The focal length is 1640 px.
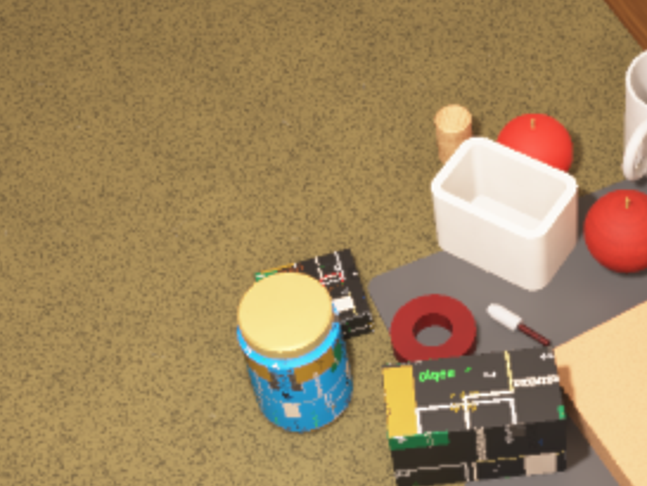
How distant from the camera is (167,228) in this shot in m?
1.429

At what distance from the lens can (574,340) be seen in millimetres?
1273

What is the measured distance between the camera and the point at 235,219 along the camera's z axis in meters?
1.425

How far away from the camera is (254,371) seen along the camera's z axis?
1233mm

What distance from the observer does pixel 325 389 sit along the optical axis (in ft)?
4.090

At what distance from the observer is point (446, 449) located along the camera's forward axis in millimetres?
1202

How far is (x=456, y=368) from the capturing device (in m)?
1.213

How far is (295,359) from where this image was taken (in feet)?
3.961

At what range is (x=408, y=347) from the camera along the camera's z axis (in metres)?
1.300
